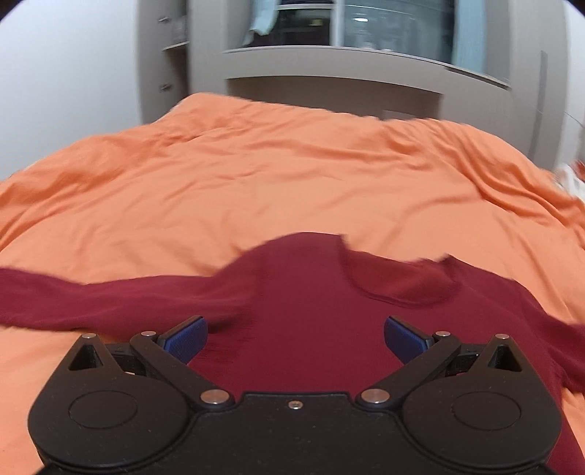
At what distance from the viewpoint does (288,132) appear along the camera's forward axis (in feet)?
2.846

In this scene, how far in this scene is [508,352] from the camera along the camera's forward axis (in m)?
0.073

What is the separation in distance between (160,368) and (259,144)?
2.842ft

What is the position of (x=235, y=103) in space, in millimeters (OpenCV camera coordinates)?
(-266, -644, 1037)

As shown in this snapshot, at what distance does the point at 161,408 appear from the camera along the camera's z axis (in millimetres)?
51

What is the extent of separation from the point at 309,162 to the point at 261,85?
1.308 m

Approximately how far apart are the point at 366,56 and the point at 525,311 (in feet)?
5.159

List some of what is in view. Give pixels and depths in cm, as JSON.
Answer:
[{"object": "dark red garment", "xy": [311, 300], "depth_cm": 30.2}, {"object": "orange bedspread", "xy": [256, 175], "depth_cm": 64.9}]

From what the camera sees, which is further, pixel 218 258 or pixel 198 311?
pixel 218 258

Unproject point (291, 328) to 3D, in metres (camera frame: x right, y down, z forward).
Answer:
(-0.005, 0.075, 0.267)

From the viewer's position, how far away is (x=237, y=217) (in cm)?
47.6

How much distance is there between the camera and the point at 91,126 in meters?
1.141

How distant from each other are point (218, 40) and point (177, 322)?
72.76 inches

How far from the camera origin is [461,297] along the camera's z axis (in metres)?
0.304

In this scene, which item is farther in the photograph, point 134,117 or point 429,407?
point 134,117

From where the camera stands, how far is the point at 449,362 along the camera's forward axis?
7.8 cm

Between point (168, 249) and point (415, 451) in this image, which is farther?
point (168, 249)

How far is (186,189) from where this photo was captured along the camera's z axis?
573mm
